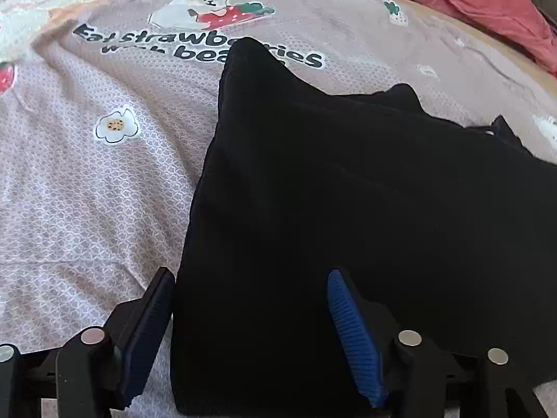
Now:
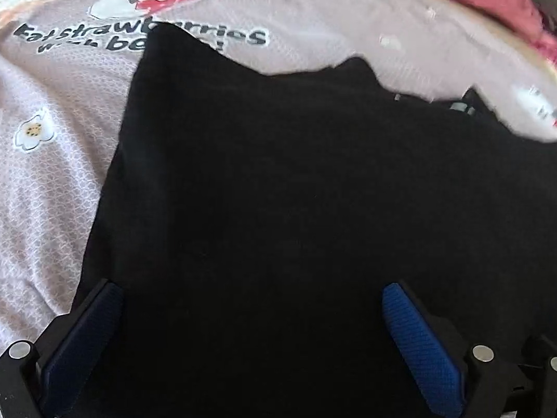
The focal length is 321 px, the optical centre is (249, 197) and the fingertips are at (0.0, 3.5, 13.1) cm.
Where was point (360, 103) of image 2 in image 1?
[411, 125]
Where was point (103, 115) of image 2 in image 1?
[184, 118]
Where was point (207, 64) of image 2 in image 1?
[284, 81]
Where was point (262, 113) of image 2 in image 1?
[332, 129]
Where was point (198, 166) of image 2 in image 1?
[284, 170]
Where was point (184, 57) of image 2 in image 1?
[265, 72]
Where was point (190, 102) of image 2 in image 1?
[273, 114]
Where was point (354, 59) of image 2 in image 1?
[400, 85]
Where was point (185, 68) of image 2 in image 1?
[266, 82]
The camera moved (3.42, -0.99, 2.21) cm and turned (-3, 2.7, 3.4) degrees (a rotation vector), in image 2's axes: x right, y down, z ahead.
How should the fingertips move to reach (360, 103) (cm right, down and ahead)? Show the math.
Same point in image 1: (411, 125)
Lens distortion: too large to triangulate
Estimated depth ~ 20.1 cm
Right of the camera ~ 7.5 cm
Down from the camera ~ -6.4 cm
Offset = (right, down, depth) - fingertips = (7.5, -6.4, 20.1) - (0.0, 3.5, 13.1) = (7.5, -9.9, 7.0) cm
Would closing now pinch that exact spot? no
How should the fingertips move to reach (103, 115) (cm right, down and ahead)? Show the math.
Same point in image 1: (184, 118)
Lens distortion: too large to triangulate
Estimated depth ~ 18.1 cm
Right of the camera ~ -9.1 cm
Down from the camera ~ -5.1 cm
Offset = (right, down, depth) - fingertips = (-9.1, -5.1, 18.1) - (0.0, 3.5, 13.1) = (-9.1, -8.6, 5.0) cm
Would closing now pinch that exact spot? no
